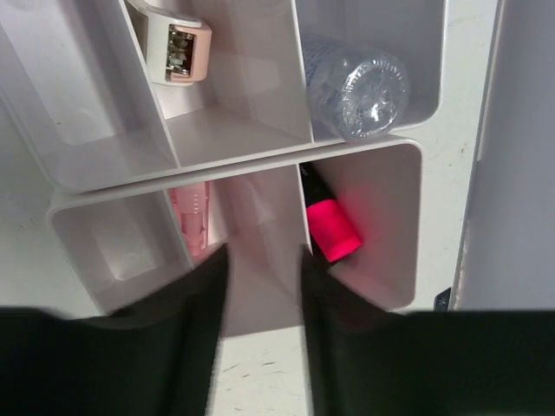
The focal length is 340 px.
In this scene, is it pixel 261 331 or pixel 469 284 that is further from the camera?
pixel 469 284

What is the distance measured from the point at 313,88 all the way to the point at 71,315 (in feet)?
0.73

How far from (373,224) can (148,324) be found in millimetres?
143

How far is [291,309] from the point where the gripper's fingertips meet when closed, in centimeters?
5.7

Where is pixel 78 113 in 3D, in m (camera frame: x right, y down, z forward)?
(-0.111, -0.055, 0.186)

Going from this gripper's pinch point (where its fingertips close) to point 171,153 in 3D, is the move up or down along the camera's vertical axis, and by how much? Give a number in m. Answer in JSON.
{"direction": "up", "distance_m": 0.040}

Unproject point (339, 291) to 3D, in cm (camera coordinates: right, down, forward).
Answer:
(1.7, 2.1, 9.2)

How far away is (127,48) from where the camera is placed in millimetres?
123

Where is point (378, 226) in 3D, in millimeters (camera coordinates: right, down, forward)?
(53, 7, 180)

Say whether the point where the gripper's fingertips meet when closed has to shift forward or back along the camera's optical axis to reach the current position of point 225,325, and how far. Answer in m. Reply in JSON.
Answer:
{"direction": "forward", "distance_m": 0.037}

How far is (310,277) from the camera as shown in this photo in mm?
104

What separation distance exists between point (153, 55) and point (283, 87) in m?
0.05

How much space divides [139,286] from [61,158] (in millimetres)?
101

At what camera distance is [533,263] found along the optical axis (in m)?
0.40

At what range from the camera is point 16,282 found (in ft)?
0.68

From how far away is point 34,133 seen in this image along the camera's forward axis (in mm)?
182

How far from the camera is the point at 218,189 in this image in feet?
0.80

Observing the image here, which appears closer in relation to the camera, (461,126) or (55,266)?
(55,266)

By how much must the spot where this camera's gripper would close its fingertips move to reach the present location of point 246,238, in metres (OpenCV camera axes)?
(-0.016, 0.002, 0.101)

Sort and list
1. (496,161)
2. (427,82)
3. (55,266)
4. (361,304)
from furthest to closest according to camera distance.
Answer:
(496,161) → (55,266) → (427,82) → (361,304)

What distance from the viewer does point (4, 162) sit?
0.18 meters

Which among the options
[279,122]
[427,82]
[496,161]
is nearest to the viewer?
[427,82]

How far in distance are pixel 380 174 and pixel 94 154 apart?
142 millimetres

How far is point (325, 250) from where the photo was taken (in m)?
0.20

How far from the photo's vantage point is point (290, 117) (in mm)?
140

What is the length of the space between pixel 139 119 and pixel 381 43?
14.0 centimetres

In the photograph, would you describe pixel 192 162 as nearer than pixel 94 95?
Yes
